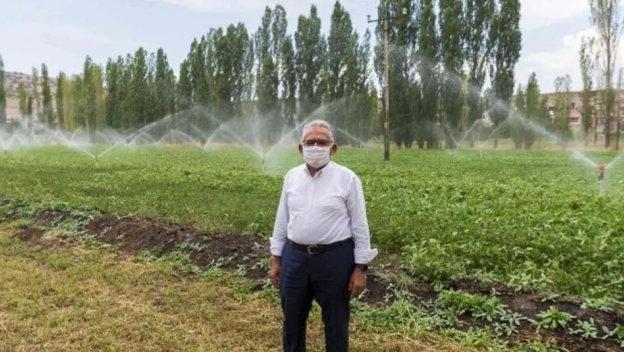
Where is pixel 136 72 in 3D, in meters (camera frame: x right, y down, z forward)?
(-16.83, -9.95, 53.71)

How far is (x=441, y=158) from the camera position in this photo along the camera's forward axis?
25862mm

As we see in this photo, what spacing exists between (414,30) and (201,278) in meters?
37.6

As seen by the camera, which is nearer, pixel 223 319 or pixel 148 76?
pixel 223 319

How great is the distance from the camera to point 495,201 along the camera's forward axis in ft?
31.9

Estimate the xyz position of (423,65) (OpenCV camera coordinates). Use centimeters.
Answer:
(796, -783, 3965)

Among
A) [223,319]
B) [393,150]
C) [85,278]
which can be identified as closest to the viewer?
[223,319]

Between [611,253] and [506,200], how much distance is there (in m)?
3.97

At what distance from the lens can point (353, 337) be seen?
426 centimetres

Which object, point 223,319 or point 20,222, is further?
point 20,222

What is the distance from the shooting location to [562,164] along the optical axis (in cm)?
2229

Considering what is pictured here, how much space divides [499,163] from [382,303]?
61.3ft

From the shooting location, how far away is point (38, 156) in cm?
2907

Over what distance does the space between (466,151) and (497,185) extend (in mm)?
25421

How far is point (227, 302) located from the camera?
16.9 feet

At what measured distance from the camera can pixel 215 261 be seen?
642 cm

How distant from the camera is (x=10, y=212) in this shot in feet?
33.0

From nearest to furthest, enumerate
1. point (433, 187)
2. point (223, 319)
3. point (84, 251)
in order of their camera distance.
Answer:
point (223, 319) < point (84, 251) < point (433, 187)

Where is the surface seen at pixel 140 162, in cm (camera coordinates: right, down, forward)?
(-724, -58, 2350)

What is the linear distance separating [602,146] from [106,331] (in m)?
48.5

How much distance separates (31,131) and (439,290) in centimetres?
7301

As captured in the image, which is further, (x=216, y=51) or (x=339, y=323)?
(x=216, y=51)

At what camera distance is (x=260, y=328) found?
451 cm
